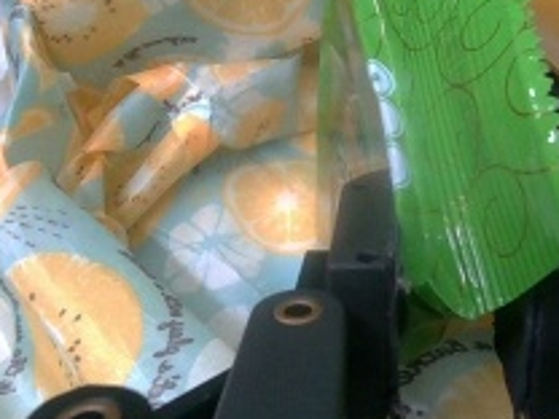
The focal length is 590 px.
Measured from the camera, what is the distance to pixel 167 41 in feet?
0.764

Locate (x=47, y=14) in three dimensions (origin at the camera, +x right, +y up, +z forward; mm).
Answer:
(-77, 66, 212)

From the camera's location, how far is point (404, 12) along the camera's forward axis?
9.1 cm

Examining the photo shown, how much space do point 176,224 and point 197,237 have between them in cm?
1.1

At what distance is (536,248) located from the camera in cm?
7.1

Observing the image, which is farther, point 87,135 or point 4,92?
point 4,92

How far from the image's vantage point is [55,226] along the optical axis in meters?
0.165

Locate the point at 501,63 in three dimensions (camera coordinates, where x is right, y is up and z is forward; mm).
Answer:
(30, 20, 76)

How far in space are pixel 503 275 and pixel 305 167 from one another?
18.6 cm

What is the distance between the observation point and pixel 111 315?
0.474ft

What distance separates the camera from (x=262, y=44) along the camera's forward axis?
239 millimetres

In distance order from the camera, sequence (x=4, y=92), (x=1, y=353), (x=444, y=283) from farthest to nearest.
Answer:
(x=4, y=92) > (x=1, y=353) > (x=444, y=283)

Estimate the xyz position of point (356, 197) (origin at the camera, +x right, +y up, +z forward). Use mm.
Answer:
(12, 2, 93)

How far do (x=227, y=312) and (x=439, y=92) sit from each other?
13.8 centimetres

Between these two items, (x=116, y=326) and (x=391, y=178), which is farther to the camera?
(x=116, y=326)

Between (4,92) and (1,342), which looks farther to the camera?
(4,92)

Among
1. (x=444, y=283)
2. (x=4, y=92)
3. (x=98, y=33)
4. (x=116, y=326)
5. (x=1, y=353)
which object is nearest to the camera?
(x=444, y=283)

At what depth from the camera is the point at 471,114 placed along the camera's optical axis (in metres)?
0.080

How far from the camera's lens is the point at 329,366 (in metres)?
0.064

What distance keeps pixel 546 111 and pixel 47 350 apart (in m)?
0.131

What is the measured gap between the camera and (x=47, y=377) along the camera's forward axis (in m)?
0.156

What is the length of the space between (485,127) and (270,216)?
16.8 cm
